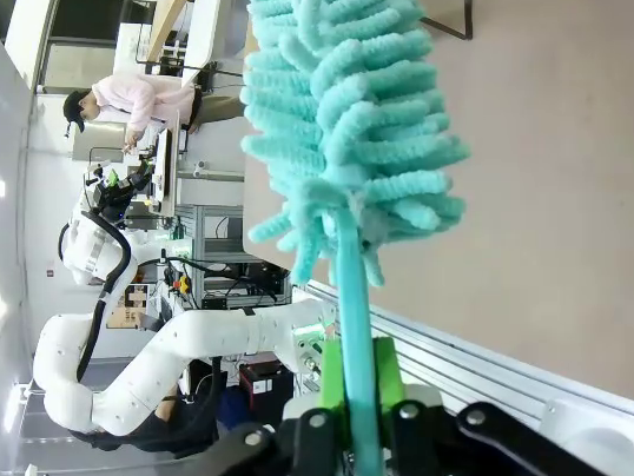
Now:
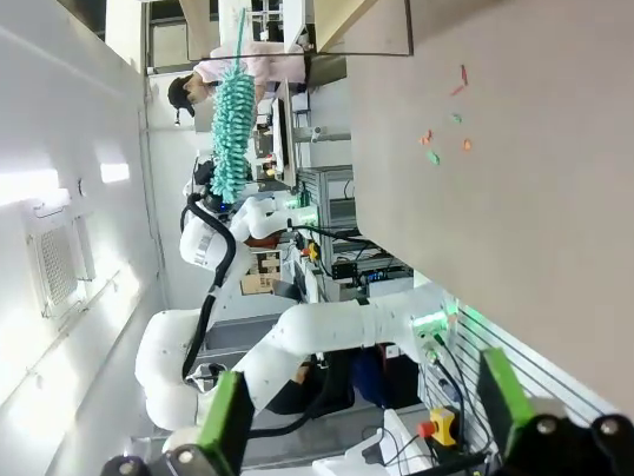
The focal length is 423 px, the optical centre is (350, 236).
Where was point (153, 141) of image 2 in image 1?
[31, 163]
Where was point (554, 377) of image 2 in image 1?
[428, 366]
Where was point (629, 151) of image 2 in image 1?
[492, 153]
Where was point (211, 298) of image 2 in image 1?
[102, 303]
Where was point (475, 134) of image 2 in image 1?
hidden
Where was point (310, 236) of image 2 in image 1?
[182, 268]
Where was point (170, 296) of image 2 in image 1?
[30, 327]
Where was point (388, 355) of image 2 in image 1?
[255, 390]
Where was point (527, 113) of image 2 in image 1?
hidden
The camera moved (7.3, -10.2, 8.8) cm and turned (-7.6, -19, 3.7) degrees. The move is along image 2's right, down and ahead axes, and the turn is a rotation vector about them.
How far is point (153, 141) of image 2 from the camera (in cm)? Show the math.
Same point in image 1: (31, 163)
Lens distortion: too large to triangulate
Depth ≈ 551.6 cm
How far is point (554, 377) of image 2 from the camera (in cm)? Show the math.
Same point in image 1: (428, 366)
Lens distortion: too large to triangulate
Depth ≈ 60.9 cm
